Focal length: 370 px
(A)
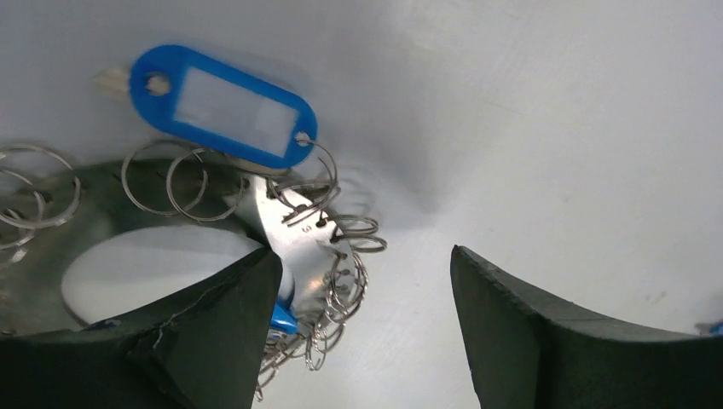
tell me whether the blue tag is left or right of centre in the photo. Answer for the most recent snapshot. left
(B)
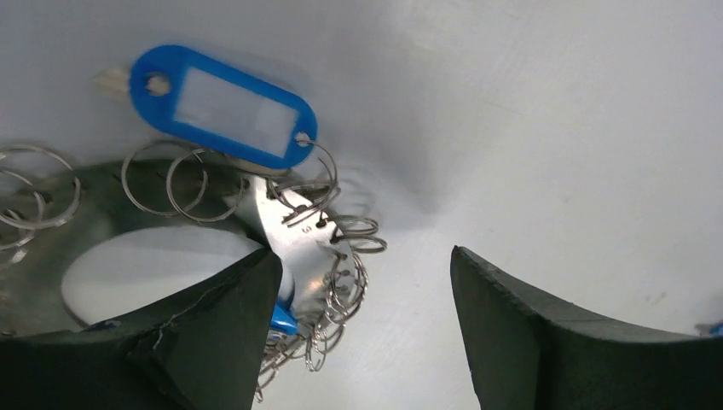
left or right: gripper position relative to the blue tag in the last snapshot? right
